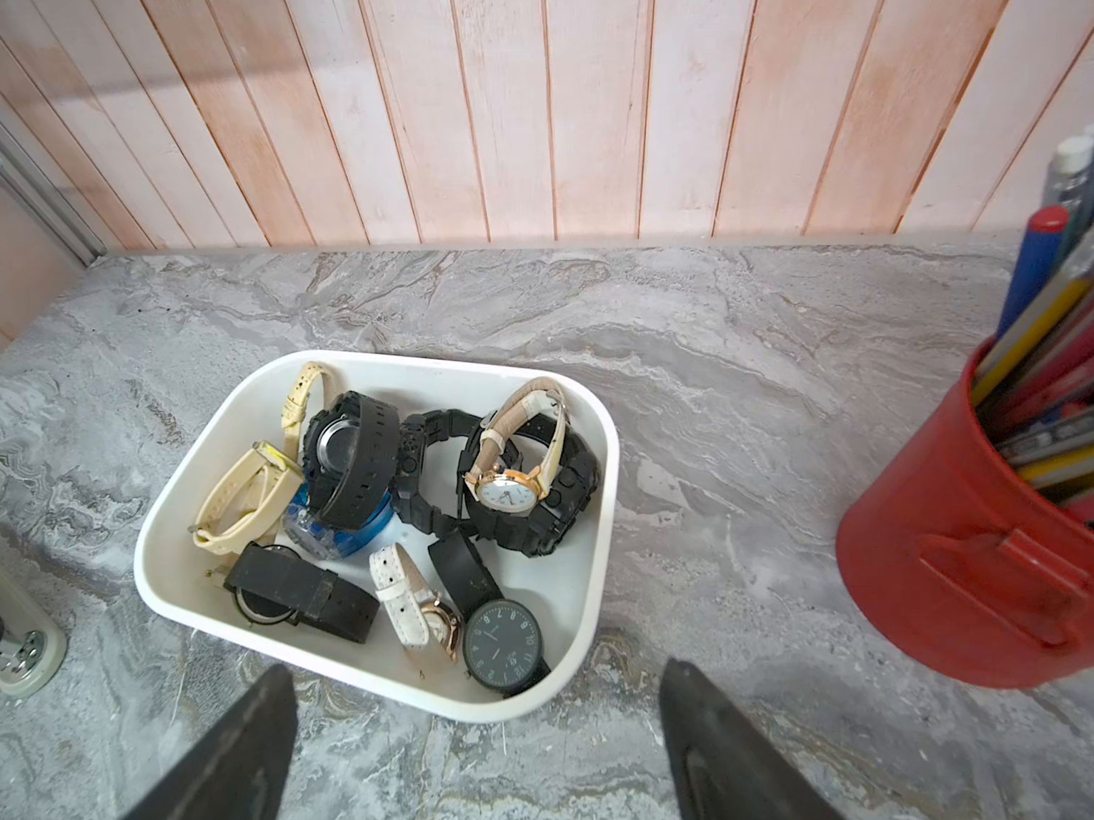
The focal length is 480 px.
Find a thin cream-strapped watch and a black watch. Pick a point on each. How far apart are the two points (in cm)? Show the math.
Thin cream-strapped watch: pixel (509, 491), depth ≈ 23.3 cm
Black watch: pixel (347, 485), depth ≈ 24.4 cm
Gap across the image ≈ 8.1 cm
Depth gap = 24.4 - 23.3 = 1.1 cm
Distance = √(gap across the image² + depth gap²) = √(8.1² + 1.1²) = 8.2 cm
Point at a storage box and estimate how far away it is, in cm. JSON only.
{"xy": [552, 583], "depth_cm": 26.3}
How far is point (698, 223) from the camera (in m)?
0.41
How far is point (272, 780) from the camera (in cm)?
8.4
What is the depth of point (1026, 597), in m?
0.16
